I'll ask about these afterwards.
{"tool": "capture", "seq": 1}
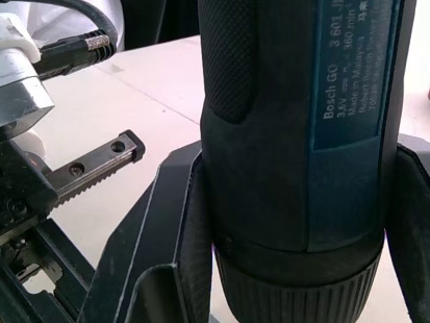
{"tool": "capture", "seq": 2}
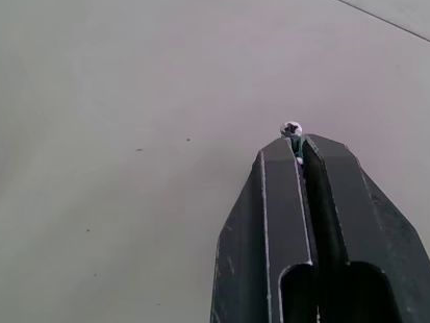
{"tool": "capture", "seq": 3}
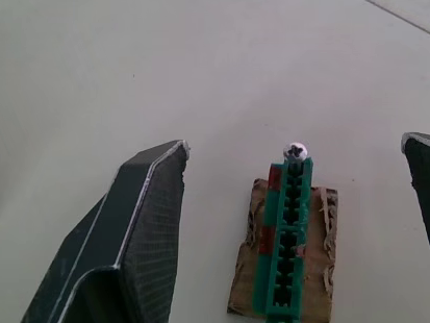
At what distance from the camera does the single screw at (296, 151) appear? 11.9 centimeters.
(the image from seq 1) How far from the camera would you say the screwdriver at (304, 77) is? 5.8 centimeters.
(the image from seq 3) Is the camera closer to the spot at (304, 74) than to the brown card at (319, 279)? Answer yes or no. No.
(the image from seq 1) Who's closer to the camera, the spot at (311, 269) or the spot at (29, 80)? The spot at (311, 269).
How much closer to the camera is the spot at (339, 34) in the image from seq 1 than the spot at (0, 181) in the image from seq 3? 10.3 centimeters.
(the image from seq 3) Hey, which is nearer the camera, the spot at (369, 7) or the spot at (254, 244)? The spot at (254, 244).
